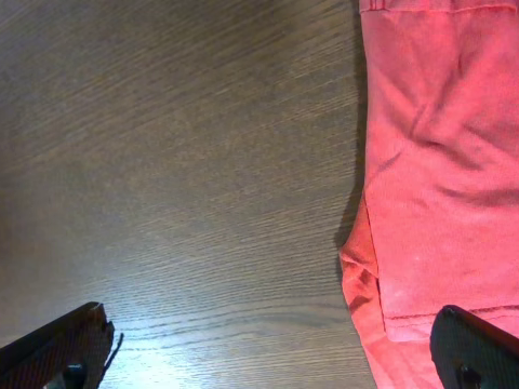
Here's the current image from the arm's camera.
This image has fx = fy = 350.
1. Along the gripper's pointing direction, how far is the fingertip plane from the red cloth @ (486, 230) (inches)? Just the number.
4
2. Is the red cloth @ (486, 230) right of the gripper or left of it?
right
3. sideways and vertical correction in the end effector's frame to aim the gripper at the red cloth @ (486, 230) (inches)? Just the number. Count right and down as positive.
(5, 1)
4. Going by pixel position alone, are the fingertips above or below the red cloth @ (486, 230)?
below
